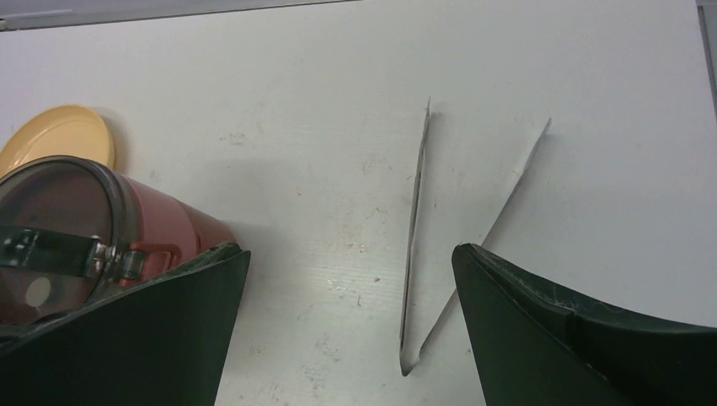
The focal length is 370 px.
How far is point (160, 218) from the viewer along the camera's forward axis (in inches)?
11.06

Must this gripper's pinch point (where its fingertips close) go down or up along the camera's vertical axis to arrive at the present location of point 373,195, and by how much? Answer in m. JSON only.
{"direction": "up", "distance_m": 0.026}

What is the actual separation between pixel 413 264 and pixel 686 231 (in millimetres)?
245

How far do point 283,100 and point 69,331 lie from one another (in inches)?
17.19

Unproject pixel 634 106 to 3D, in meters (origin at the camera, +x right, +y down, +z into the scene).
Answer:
(0.282, -0.097, 0.367)

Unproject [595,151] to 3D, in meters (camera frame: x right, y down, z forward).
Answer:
(0.239, -0.051, 0.363)

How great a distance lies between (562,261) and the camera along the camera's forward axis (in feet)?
1.11

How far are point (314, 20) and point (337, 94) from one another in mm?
126

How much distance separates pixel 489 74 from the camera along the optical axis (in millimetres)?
414

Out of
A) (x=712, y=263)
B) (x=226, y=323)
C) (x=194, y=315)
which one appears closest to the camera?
(x=194, y=315)

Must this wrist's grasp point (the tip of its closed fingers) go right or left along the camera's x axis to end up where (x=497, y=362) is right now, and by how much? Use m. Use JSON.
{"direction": "right", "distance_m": 0.044}

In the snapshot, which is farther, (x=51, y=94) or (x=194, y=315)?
(x=51, y=94)

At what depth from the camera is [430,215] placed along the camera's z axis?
1.250 ft

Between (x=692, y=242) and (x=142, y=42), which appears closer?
(x=692, y=242)

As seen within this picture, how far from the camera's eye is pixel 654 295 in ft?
1.03

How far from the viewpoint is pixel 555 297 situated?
0.283 feet

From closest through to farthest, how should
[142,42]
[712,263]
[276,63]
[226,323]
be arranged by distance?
[226,323] → [712,263] → [276,63] → [142,42]

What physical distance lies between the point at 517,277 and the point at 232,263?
95 millimetres

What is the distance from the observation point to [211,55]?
51.8 cm

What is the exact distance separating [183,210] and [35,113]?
17.25 inches

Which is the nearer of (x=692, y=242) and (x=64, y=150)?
(x=692, y=242)

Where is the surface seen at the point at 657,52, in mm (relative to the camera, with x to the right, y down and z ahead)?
(315, -157, 378)

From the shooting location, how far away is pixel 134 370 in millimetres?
74

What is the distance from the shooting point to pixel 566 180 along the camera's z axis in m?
0.36

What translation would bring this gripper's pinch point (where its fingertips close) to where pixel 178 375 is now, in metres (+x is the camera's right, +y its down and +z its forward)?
(-0.042, 0.026, -0.056)

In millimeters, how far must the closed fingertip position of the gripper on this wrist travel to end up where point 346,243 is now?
244
